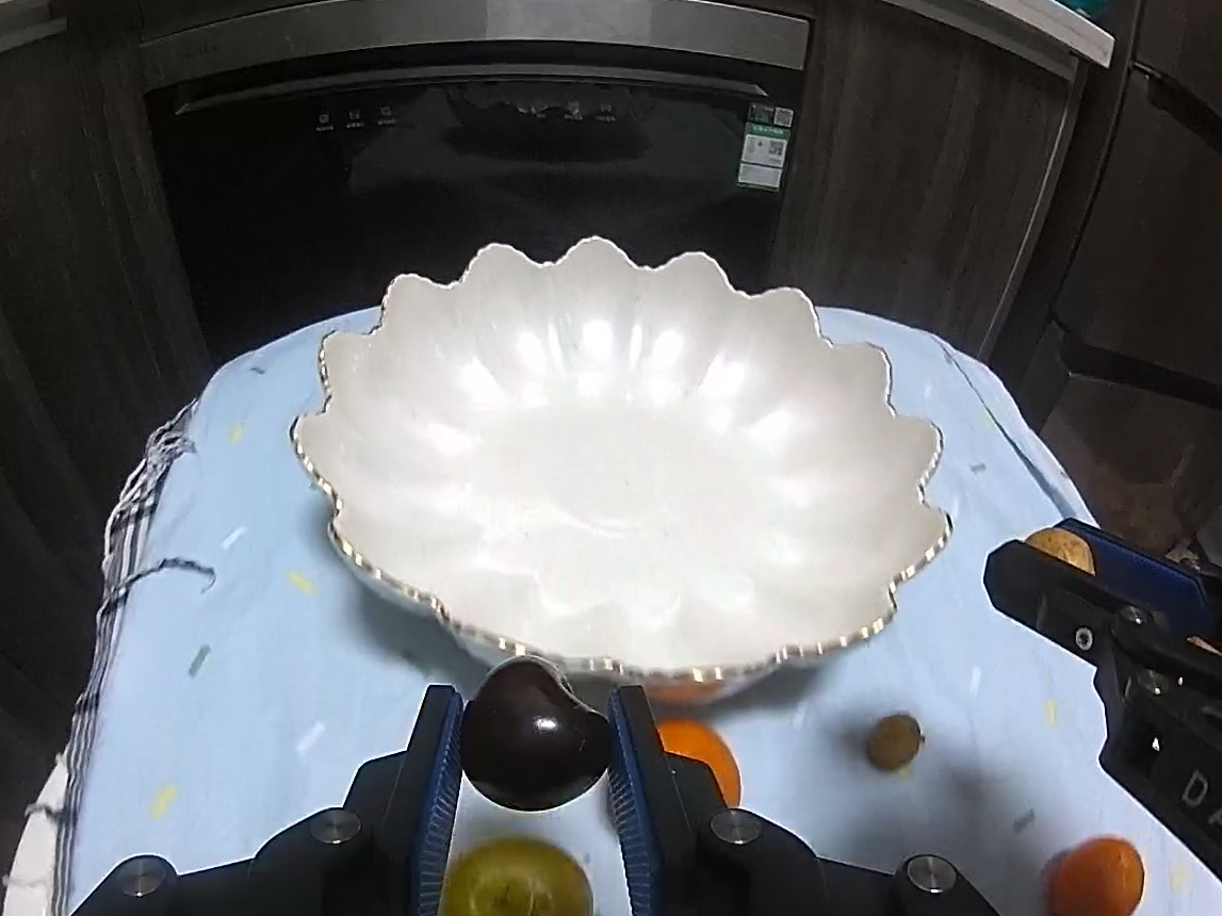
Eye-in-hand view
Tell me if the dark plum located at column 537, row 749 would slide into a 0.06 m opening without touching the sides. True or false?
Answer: true
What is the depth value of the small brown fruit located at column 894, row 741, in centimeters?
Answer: Close to 21.4 cm.
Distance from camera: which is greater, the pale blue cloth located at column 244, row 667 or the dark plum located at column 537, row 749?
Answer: The pale blue cloth.
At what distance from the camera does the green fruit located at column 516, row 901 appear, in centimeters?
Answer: I'd estimate 15.9 cm.
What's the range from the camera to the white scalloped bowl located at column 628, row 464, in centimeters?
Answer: 32.2 cm from the camera.
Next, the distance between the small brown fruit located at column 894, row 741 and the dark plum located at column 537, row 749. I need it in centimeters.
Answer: 17.9 cm or so.
